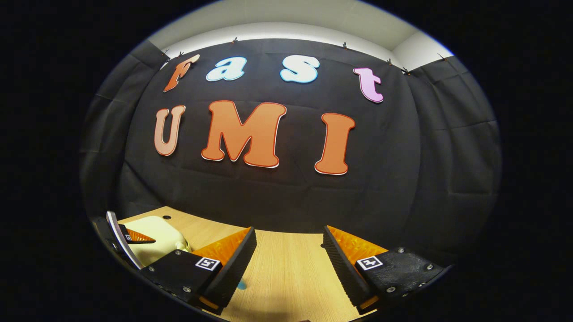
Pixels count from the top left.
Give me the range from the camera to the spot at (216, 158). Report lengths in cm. Depth: 56.7 cm.
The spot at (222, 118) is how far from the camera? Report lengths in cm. The depth is 55.2 cm.
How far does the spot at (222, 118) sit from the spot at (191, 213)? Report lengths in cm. Best guess: 60.4 cm.
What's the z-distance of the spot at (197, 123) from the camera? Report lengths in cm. The depth is 55.1 cm.
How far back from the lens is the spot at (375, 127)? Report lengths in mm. 603 mm.
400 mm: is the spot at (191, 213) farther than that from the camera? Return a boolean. True
